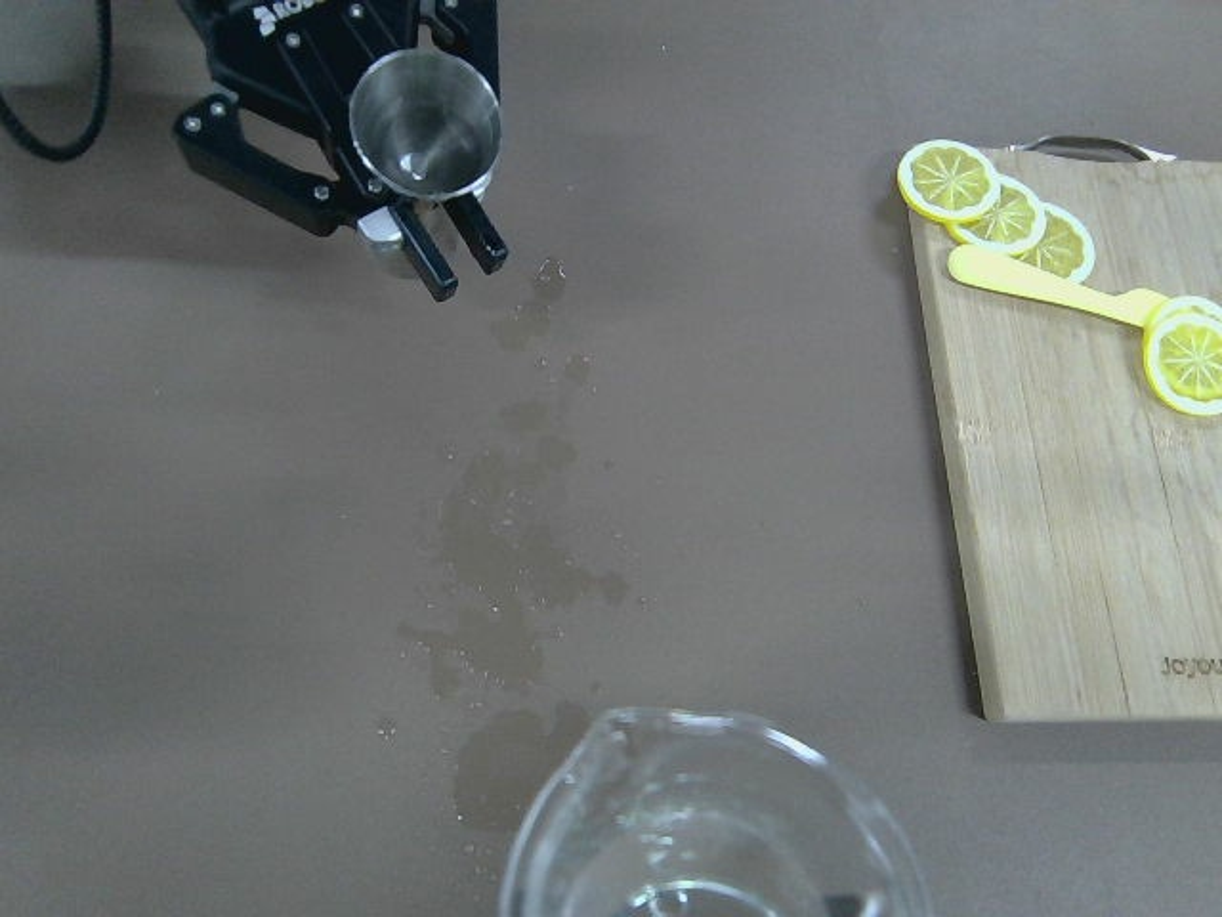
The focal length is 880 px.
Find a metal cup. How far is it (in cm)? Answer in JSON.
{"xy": [422, 109], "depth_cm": 29.8}
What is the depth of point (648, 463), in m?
0.454
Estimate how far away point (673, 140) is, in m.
0.529
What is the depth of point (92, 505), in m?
0.417
